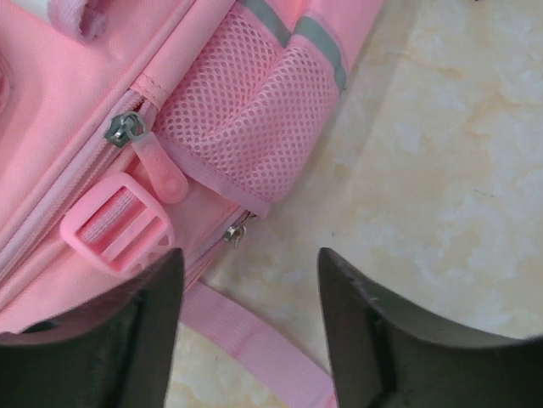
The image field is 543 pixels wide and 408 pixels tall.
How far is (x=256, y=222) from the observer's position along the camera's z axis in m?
0.218

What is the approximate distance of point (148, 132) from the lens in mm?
134

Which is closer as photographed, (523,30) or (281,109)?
(281,109)

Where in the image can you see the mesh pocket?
(249,127)

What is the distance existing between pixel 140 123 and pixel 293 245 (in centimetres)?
11.7

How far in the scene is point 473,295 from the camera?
0.212 metres

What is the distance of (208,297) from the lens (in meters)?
0.212

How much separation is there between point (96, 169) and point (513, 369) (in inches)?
5.32

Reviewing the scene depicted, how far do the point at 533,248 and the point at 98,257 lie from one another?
0.231 meters

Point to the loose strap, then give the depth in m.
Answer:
(258, 340), 0.208 m

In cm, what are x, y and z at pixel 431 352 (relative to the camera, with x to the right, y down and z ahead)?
(2.4, 2.2, 5.5)

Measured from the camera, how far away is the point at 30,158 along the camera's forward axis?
0.138 meters

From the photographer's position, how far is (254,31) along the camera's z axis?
15.6cm

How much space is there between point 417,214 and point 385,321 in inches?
6.02

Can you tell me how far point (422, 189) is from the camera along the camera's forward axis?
221mm

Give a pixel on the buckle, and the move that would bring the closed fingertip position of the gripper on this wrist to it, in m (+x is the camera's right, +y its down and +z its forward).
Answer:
(118,226), offset (-0.049, -0.013, -0.014)

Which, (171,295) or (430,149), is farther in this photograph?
(430,149)

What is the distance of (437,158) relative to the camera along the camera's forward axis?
22.4cm

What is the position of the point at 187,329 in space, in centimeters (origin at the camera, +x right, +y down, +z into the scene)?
(-4.8, 7.2, 20.9)

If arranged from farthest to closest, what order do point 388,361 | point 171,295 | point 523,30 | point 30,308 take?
point 523,30 → point 30,308 → point 171,295 → point 388,361
